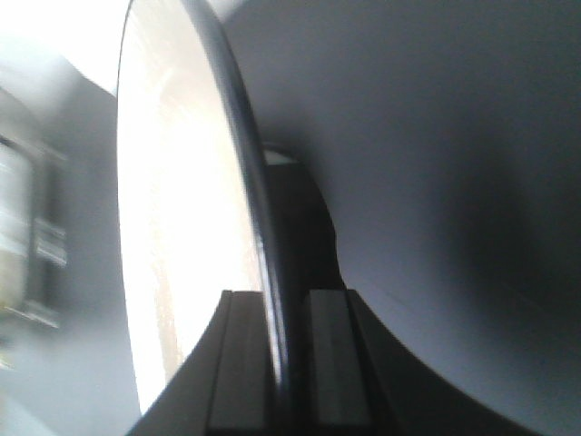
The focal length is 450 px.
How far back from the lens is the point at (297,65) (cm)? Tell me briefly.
The estimated depth of the point at (297,65) from the camera is 42.1 cm.
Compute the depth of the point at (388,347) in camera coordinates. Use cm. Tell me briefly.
From where the picture was taken, the point at (388,347) is about 8.5 cm away.
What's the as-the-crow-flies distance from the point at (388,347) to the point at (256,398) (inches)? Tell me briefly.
Taking depth into account, the point at (388,347) and the point at (256,398) are 1.0 in apart.
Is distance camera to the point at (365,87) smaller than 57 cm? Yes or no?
yes
